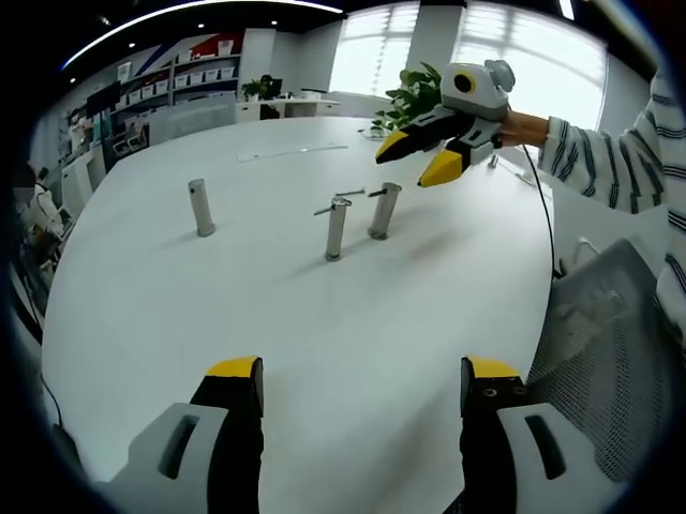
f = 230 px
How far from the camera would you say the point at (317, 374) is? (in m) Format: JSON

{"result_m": 0.140}

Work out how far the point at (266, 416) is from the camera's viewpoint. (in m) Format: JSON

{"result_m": 0.110}

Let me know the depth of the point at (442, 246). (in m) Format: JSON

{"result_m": 0.277}

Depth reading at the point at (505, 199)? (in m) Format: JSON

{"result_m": 0.521}

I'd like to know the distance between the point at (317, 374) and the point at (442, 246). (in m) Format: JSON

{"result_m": 0.215}

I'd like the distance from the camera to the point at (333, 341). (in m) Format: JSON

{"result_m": 0.161}

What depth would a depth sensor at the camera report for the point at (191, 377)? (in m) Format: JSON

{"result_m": 0.112}

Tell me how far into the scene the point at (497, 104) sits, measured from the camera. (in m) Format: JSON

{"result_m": 0.165}

